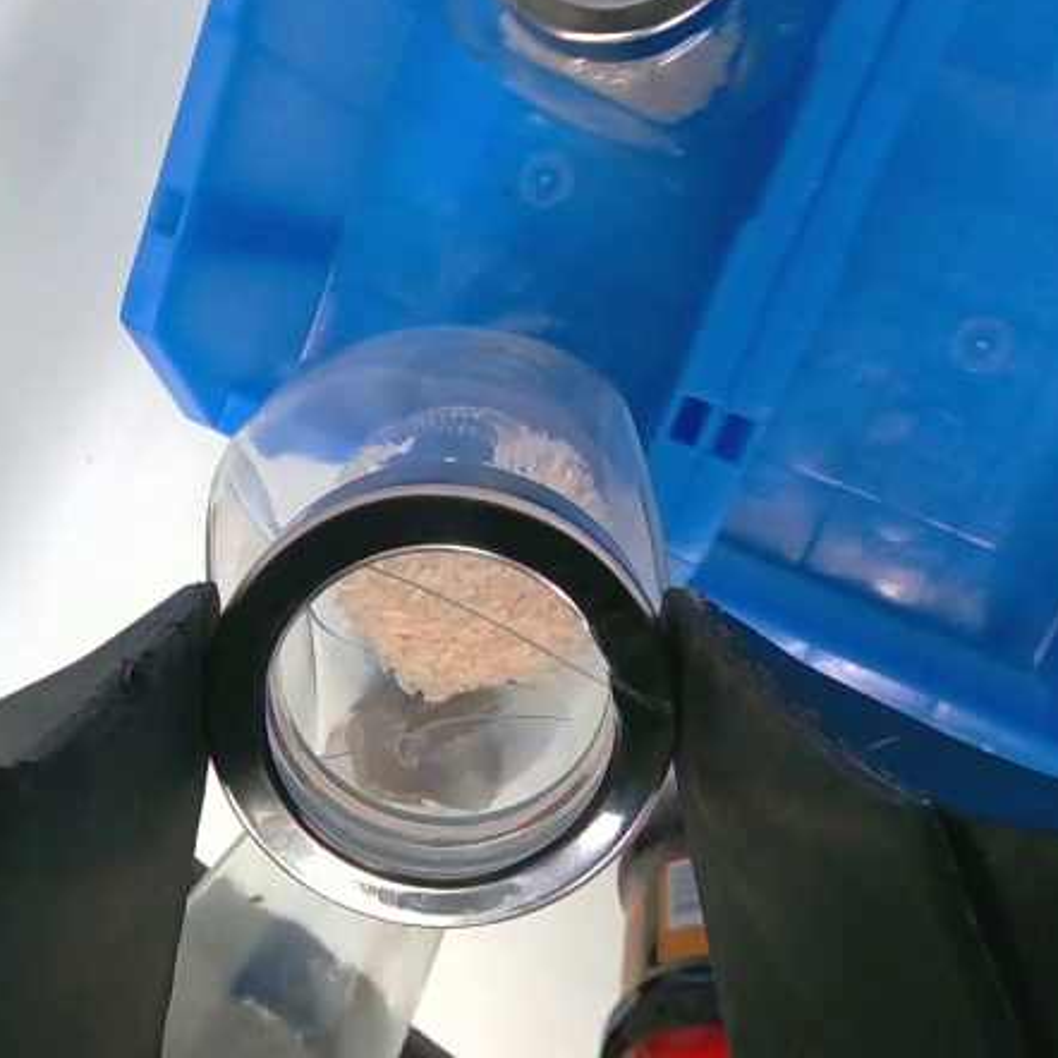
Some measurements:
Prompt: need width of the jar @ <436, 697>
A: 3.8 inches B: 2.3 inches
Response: B

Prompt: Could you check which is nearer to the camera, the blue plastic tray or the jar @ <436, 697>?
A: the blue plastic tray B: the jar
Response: B

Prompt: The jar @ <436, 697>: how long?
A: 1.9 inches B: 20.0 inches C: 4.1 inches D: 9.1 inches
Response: C

